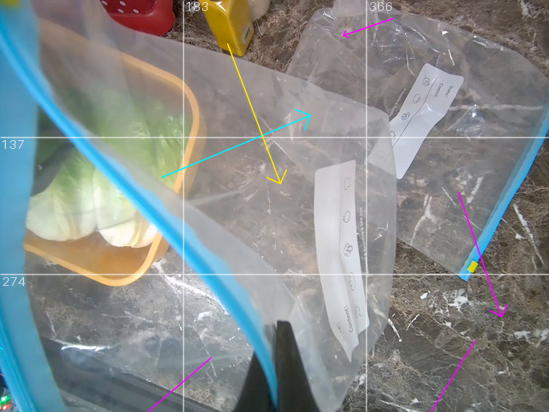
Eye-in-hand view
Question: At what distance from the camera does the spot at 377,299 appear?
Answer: Around 32.6 cm.

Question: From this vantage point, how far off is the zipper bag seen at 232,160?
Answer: Around 33.7 cm.

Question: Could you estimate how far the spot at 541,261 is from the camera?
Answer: Around 31.1 cm.

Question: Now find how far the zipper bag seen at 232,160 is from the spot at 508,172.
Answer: Around 37.9 cm.

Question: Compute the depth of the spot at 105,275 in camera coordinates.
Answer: Around 27.9 cm.

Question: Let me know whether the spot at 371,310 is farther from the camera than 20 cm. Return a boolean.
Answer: True

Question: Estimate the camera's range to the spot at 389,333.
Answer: Around 32.7 cm.

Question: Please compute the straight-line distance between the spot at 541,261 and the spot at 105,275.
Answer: Around 56.8 cm.

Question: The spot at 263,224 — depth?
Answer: Around 33.5 cm.

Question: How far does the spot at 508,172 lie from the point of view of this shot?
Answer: Around 30.9 cm.

